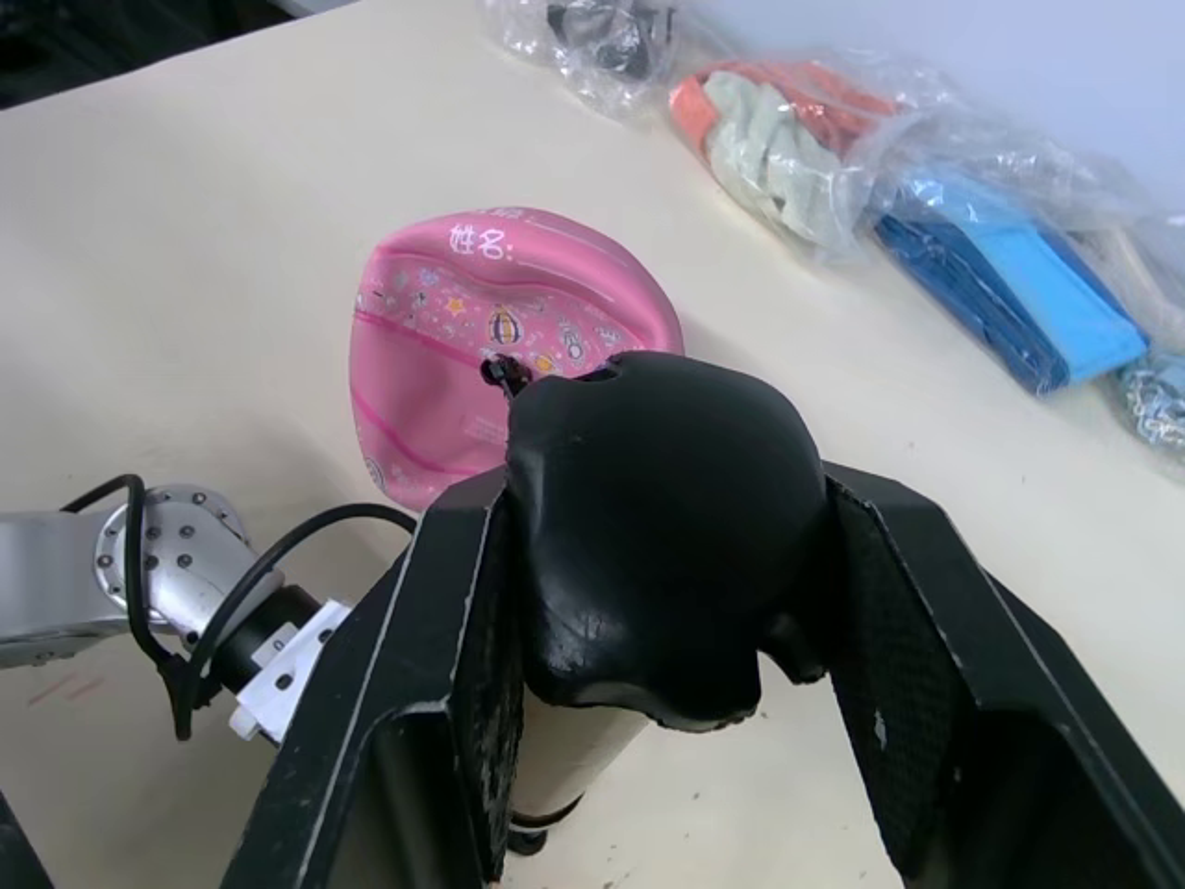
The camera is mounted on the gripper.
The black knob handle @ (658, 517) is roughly three centimetres across.
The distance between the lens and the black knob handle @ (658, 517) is eight centimetres.
